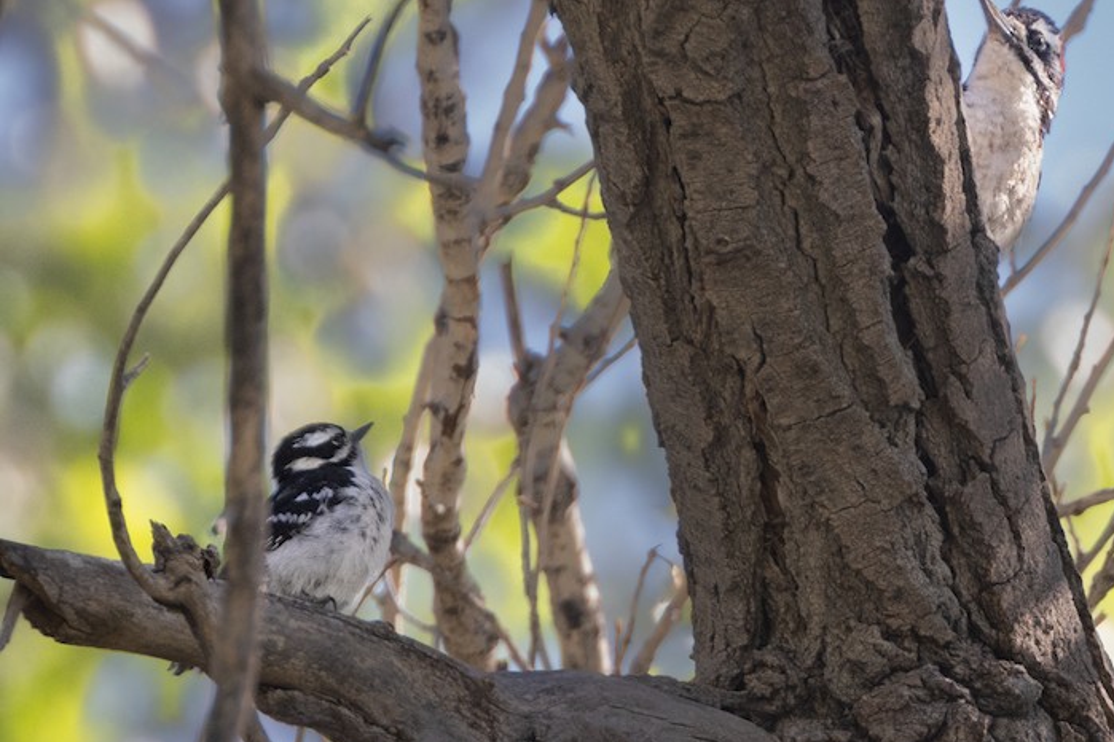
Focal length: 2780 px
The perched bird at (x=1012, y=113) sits one hundred thirty centimetres from the camera.
